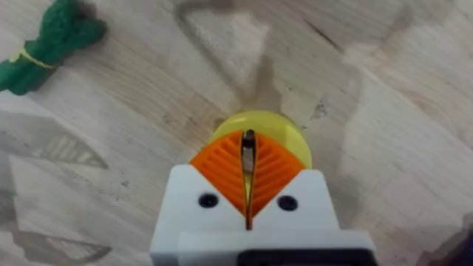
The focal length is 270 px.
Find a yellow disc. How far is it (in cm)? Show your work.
Pixel: (270, 124)
Endpoints: (224, 122), (307, 145)
Size in pixels = sqrt((307 - 224)**2 + (145 - 122)**2) = 86 px
Actual size ~ 7.0 cm
Depth = focal length * actual size / size in pixels = 270 * 7.0 / 86 = 22.0 cm
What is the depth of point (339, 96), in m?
0.22
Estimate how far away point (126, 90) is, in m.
0.23
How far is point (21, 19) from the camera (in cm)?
21.4
